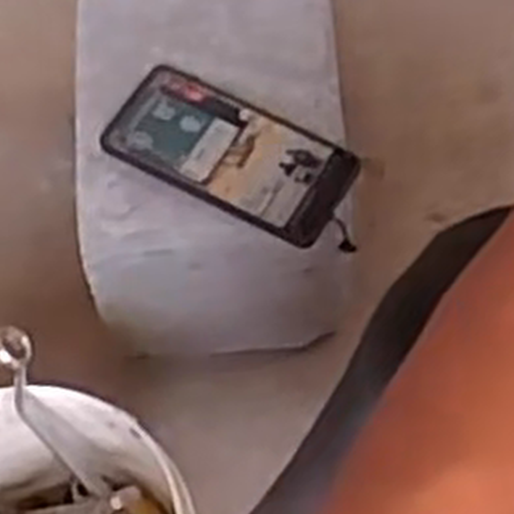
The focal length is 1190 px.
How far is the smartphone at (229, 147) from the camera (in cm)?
79.5
